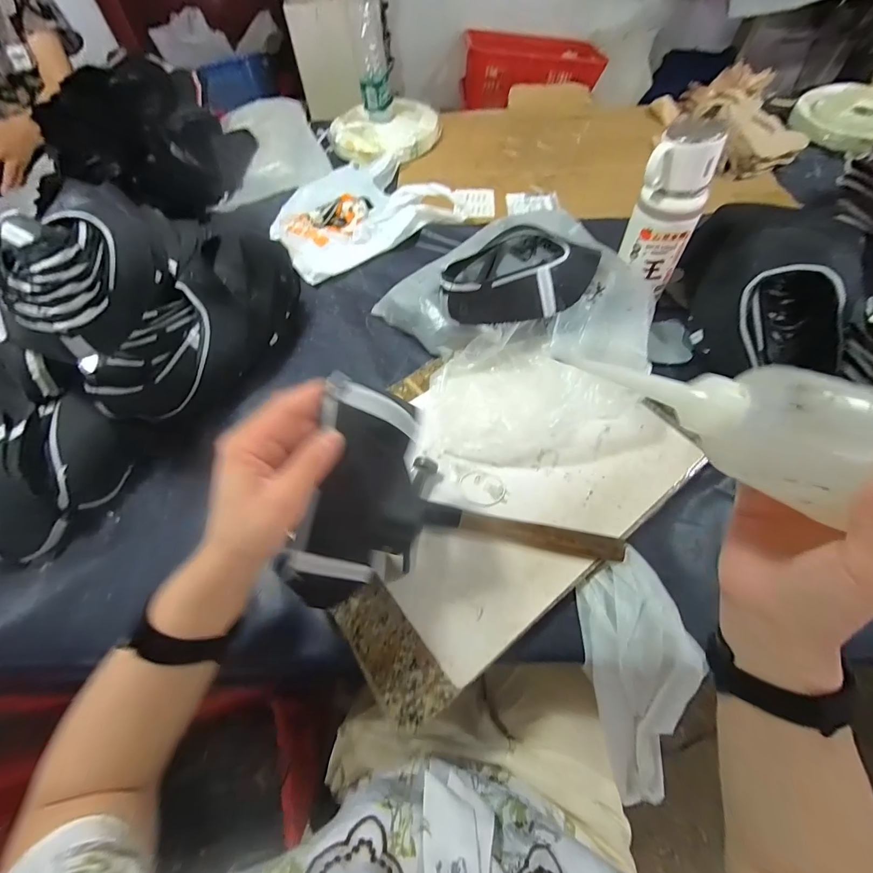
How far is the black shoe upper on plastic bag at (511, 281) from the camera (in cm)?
52.3
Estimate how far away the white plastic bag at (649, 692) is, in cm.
41.8
